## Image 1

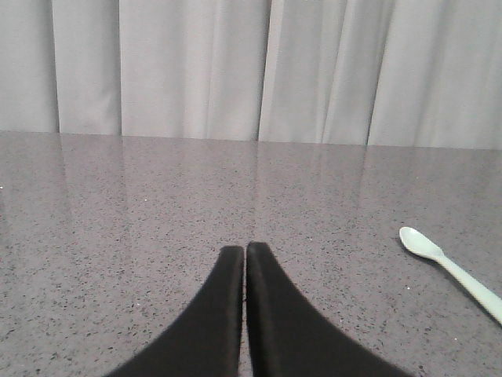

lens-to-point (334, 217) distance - 470 mm.
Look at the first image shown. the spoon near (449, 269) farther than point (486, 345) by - 75 mm.
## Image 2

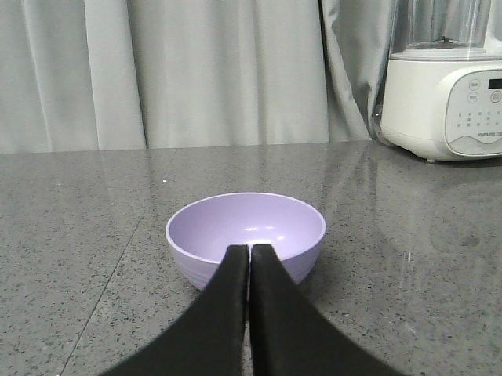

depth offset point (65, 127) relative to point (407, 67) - 143 mm.
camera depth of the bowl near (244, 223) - 388 mm.
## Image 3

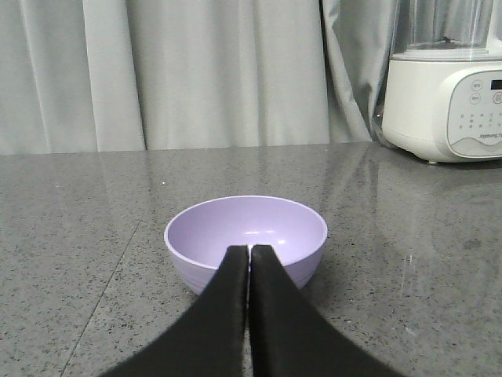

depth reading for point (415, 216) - 472 mm.
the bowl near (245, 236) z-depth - 380 mm.
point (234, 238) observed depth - 378 mm.
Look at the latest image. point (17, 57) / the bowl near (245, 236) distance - 638 mm.
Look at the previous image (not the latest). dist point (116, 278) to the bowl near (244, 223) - 129 mm.
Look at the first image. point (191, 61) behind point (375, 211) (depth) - 256 mm.
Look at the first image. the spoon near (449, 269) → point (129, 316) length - 277 mm.
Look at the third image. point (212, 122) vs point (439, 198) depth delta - 278 mm.
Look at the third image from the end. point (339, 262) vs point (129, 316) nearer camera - Point (129, 316).
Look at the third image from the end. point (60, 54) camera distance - 717 mm.
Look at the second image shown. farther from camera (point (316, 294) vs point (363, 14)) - Point (363, 14).
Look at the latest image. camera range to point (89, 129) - 794 mm.
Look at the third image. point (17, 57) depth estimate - 750 mm.
